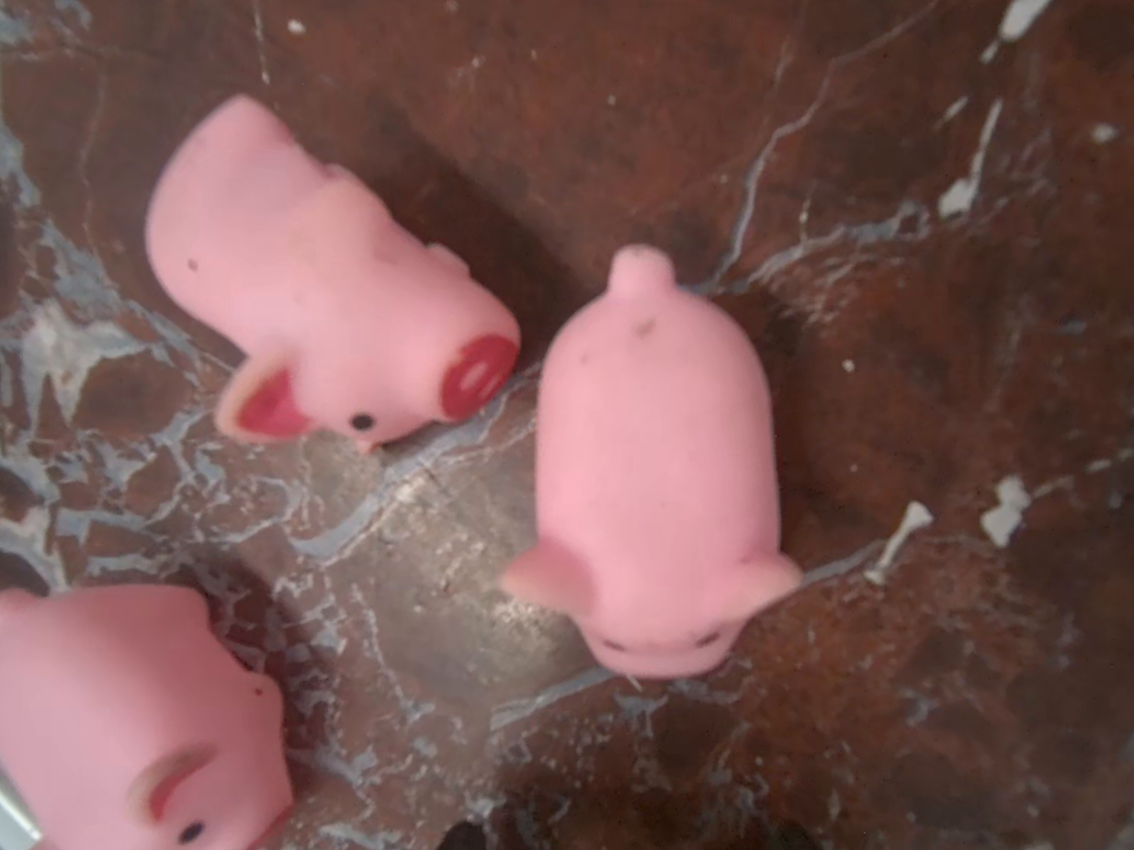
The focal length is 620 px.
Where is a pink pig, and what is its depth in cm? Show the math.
Location: (379, 343)
Edges: (217, 421), (386, 209)
Size in pixels = sqrt((386 - 217)**2 + (421 - 209)**2) = 271 px
Physical size ~ 3.0 cm
Distance = focal length * physical size / size in pixels = 620 * 3.0 / 271 = 6.9 cm
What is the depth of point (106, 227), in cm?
10.4
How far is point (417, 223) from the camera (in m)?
0.096
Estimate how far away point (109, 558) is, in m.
0.110
